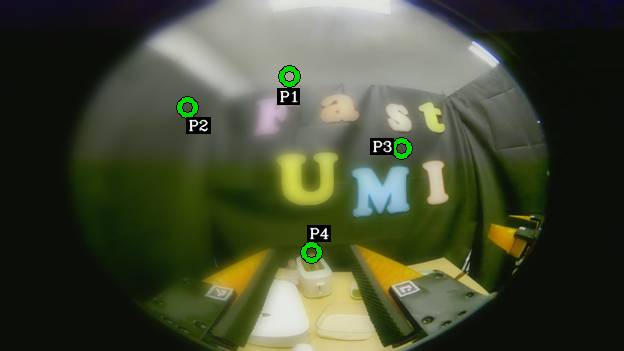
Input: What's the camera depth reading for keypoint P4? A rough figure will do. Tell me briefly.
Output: 882 mm or so.
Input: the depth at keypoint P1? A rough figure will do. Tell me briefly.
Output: 2179 mm from the camera.
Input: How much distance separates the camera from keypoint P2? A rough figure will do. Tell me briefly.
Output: It's about 767 mm away.
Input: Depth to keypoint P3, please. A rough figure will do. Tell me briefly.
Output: Looks like 901 mm.
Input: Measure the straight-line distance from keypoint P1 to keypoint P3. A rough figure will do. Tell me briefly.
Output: Somewhere around 2309 mm.
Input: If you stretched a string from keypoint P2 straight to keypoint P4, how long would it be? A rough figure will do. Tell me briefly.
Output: Estimated: 1379 mm.
